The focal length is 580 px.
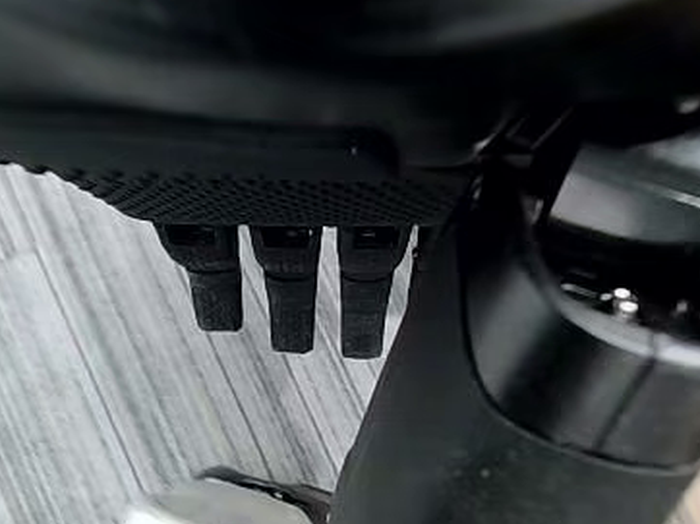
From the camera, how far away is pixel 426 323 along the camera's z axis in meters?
0.067

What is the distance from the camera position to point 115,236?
0.553m

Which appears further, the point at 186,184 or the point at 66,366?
the point at 66,366

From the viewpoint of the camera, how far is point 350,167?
6.5 centimetres

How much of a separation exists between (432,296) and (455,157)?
0.016 metres

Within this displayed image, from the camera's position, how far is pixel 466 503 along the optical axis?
0.206 ft

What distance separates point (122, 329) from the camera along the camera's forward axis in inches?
21.01

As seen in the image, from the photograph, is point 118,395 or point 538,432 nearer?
point 538,432

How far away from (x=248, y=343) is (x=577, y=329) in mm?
515

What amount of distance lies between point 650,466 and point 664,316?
0.050ft

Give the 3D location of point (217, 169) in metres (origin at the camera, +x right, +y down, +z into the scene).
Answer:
(-0.015, -0.010, 0.067)

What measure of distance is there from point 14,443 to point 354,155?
0.549 metres

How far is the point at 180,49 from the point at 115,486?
53.3 centimetres

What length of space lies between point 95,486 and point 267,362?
0.186 metres

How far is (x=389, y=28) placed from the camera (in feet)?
0.164

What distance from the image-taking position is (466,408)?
0.061 m

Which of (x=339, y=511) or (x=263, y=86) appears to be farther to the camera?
(x=339, y=511)

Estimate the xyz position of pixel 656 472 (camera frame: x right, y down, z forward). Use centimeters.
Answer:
(3.1, 2.1, 5.8)

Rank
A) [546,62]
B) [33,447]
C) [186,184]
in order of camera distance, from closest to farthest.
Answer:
[546,62]
[186,184]
[33,447]

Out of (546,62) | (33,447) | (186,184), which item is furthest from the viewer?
(33,447)

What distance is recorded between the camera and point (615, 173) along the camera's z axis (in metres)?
0.059

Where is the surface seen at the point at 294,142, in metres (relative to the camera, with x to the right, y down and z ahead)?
(-0.006, -0.012, 0.060)

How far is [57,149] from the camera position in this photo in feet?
0.205
